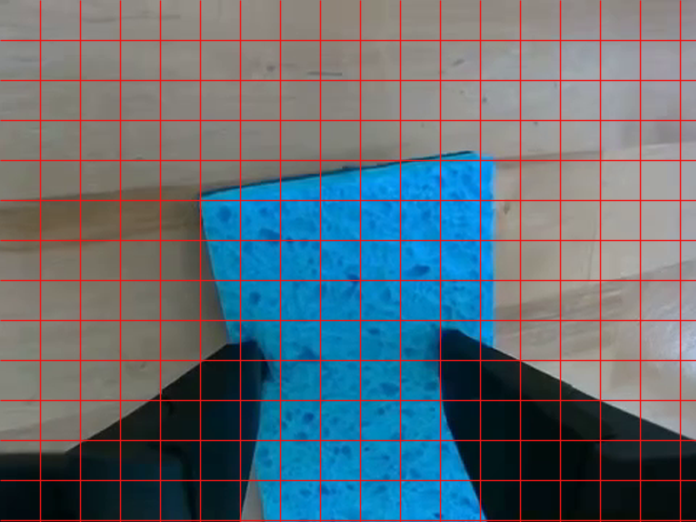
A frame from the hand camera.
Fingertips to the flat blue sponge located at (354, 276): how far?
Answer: 2 cm
